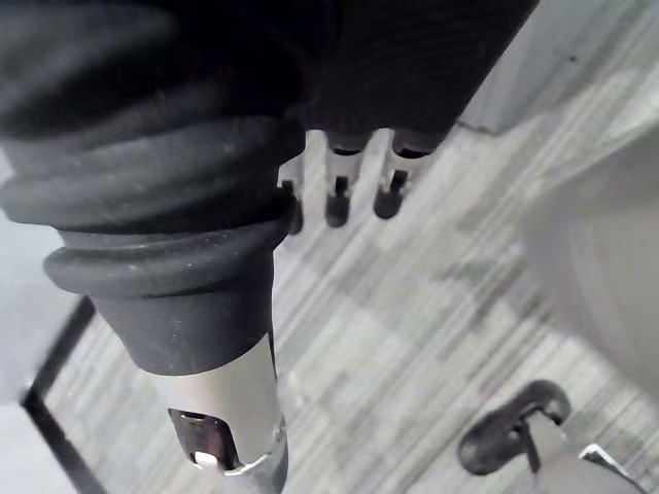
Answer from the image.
Input: The point at <238, 333> is how far from the camera?
Output: 0.062 meters
Input: Out of the point at <153, 296> and the point at <214, 468>, which one is the farther away?
Output: the point at <214, 468>
Input: Compute the depth of the point at <147, 353> in camera coordinates.
Output: 0.062 meters
Input: I need the actual distance from the point at <147, 353> to the point at <408, 423>, not the on-screen one.
Output: 0.595 meters
Input: What is the depth value of the point at <341, 75>?
Output: 0.065 meters
Input: For my depth test, please say which of the point at <133, 153> and the point at <408, 423> is the farther object.
Output: the point at <408, 423>
Input: So how far is the point at <341, 75> from the point at <214, 468>?
Output: 0.095 meters
